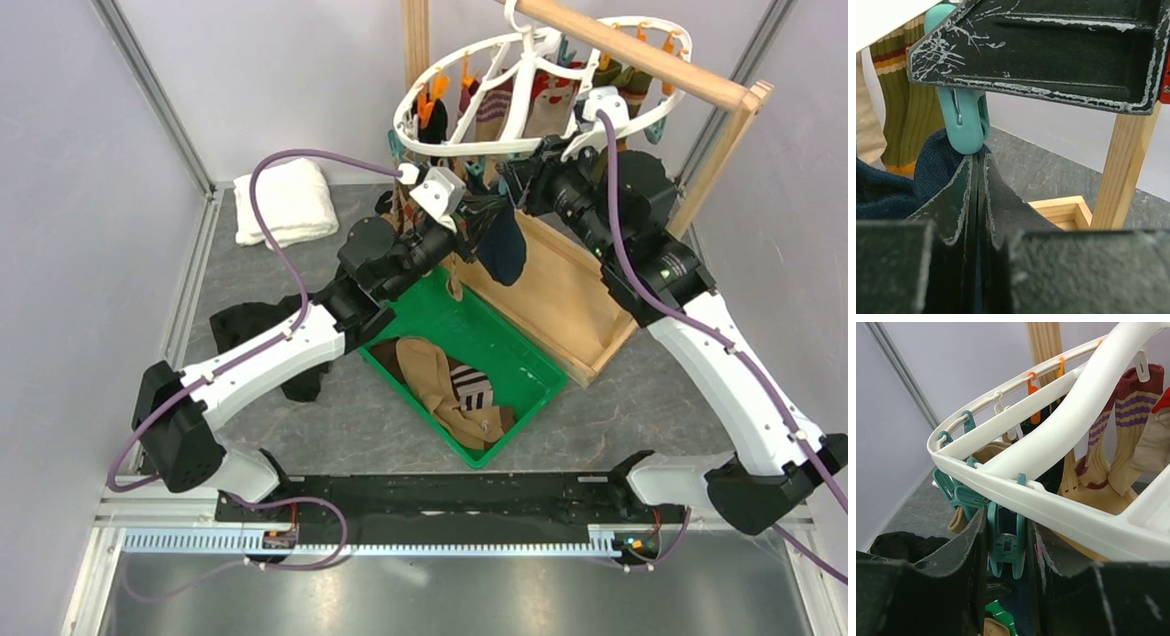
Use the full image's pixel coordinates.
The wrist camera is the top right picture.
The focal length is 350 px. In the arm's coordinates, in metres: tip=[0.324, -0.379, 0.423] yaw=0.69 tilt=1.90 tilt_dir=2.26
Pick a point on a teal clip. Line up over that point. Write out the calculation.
Teal clip: at (966, 125)
Where the gripper would land: (979, 162)
Gap right in the picture ≈ -0.005 m
Gap up in the picture ≈ 0.000 m
Picture right, in the arm's axes = (cos(yaw), sin(yaw)) = (cos(0.69), sin(0.69)) = (0.771, 0.637)
Picture up, in the arm's axes = (-sin(yaw), cos(yaw)) = (-0.637, 0.771)
Move = gap right × picture right + gap up × picture up = -0.005 × (0.771, 0.637) + 0.000 × (-0.637, 0.771) = (-0.004, -0.003) m
New position = tip + move = (0.324, -0.379) + (-0.004, -0.003) = (0.320, -0.382) m
Length of the move = √((-0.004)² + (-0.003)²) = 0.005 m
Lined up before the move (within 0.02 m)? 0.005 < 0.02, so yes
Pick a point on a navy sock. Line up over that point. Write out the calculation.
Navy sock: at (871, 187)
Where the gripper would land: (979, 162)
Gap right in the picture ≈ -0.051 m
Gap up in the picture ≈ 0.004 m
Picture right, in the arm's axes = (cos(yaw), sin(yaw)) = (cos(0.69), sin(0.69)) = (0.771, 0.637)
Picture up, in the arm's axes = (-sin(yaw), cos(yaw)) = (-0.637, 0.771)
Move = gap right × picture right + gap up × picture up = -0.051 × (0.771, 0.637) + 0.004 × (-0.637, 0.771) = (-0.042, -0.029) m
New position = tip + move = (0.324, -0.379) + (-0.042, -0.029) = (0.282, -0.408) m
Length of the move = √((-0.042)² + (-0.029)²) = 0.051 m
Lined up before the move (within 0.02 m)? 0.051 ≥ 0.02, so no
